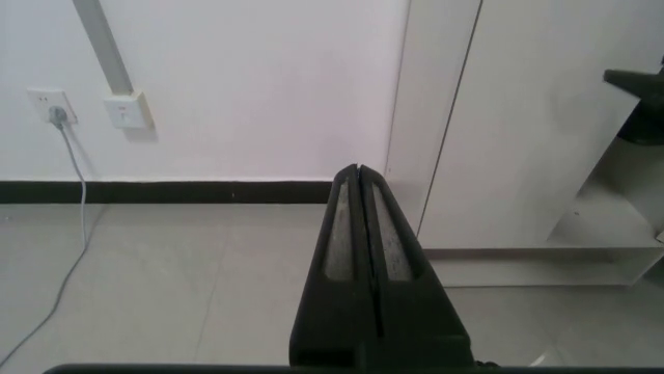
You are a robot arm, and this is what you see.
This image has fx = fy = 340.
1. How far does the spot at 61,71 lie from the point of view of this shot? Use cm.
68.8
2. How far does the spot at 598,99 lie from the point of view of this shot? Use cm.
47.1
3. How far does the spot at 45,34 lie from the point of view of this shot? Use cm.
64.6
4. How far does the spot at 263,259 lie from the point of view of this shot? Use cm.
79.5
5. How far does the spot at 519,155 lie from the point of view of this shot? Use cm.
52.8
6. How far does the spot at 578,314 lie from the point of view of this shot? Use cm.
75.1
